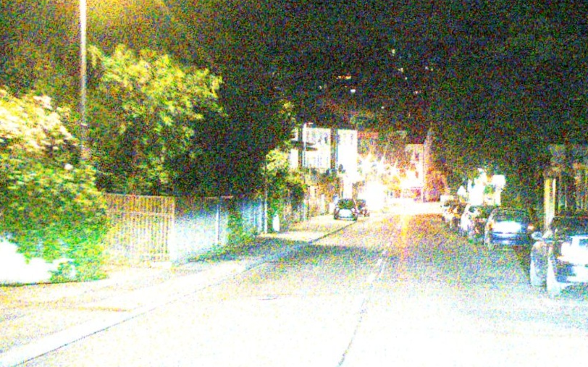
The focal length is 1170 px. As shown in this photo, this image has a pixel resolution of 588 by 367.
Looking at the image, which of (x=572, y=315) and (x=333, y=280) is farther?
(x=333, y=280)

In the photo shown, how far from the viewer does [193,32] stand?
98.8 feet

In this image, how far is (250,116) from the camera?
37.4m

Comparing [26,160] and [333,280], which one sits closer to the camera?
[26,160]

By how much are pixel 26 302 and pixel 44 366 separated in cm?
619

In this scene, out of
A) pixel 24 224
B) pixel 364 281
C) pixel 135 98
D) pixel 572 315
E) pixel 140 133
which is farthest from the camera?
pixel 135 98

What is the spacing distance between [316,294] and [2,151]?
6.74 metres

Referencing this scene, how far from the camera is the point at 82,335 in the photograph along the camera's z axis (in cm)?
1372

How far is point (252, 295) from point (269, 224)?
1208 inches

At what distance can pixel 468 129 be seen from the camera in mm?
57585

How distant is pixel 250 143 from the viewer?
121ft

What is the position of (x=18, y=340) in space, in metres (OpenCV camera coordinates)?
(-2.86, 1.57, 12.65)

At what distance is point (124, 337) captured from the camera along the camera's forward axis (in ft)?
45.7

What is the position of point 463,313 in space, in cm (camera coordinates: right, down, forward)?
(238, 176, 1631)

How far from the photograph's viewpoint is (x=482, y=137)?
59.9 m

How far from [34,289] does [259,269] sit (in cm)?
903

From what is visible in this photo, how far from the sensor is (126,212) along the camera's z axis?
86.4ft

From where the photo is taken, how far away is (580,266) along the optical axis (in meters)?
19.5

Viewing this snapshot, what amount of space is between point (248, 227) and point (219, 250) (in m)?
8.84

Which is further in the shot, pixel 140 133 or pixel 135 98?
pixel 135 98

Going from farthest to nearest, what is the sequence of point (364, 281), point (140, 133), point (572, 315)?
point (140, 133)
point (364, 281)
point (572, 315)

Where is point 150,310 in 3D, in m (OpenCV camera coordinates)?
(-2.06, 1.76, 17.33)

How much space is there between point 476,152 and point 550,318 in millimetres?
45030
